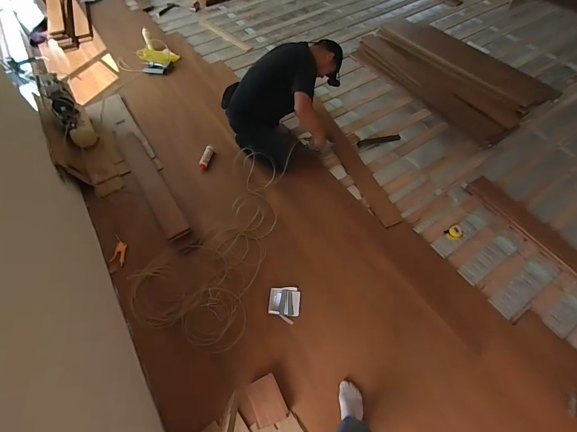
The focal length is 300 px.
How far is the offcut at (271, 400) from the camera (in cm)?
130.6
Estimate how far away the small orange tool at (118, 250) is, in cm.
173.1
